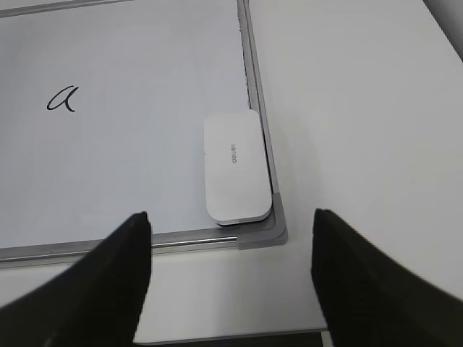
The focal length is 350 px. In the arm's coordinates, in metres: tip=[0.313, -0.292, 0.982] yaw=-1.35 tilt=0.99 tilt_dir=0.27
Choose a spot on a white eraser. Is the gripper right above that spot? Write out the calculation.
White eraser: pixel (235, 165)
Spot straight below the gripper: (244, 324)
Offset right in the image ≈ -0.003 m
Offset up in the image ≈ 0.142 m
Image right, in the arm's axes = (cos(yaw), sin(yaw)) = (cos(-1.35), sin(-1.35)) = (0.219, -0.976)
Image up, in the arm's axes = (-sin(yaw), cos(yaw)) = (0.976, 0.219)
Move = offset right · image right + offset up · image up = -0.003 · (0.219, -0.976) + 0.142 · (0.976, 0.219) = (0.138, 0.034) m
Goal = tip + move = (0.313, -0.292) + (0.138, 0.034) = (0.451, -0.258) m
Length of the move = √(0.138² + 0.034²) = 0.142 m
Lined up (within 0.02 m)? 0.142 ≥ 0.02, so no
